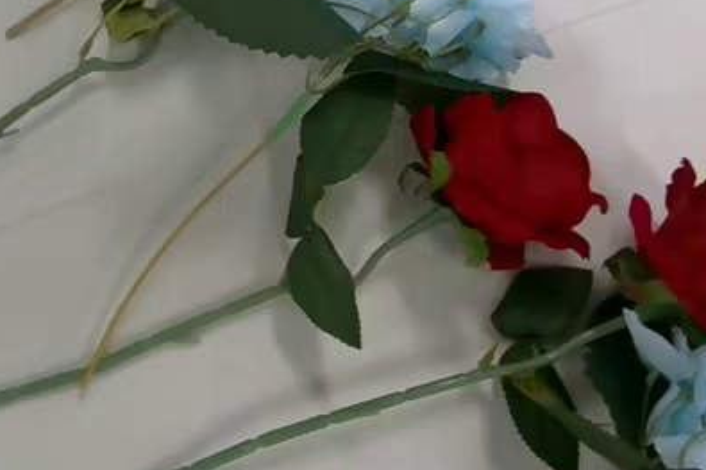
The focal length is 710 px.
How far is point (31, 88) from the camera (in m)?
0.386
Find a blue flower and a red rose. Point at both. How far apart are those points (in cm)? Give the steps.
Blue flower: pixel (697, 419), depth ≈ 26.5 cm
Red rose: pixel (515, 172), depth ≈ 28.7 cm
Offset in the image plane ≈ 11.3 cm
Depth offset = 28.7 − 26.5 = 2.2 cm
Distance = √(offset in the image plane² + depth offset²) = √(11.3² + 2.2²) = 11.5 cm
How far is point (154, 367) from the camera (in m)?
0.327
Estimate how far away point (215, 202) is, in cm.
35.8
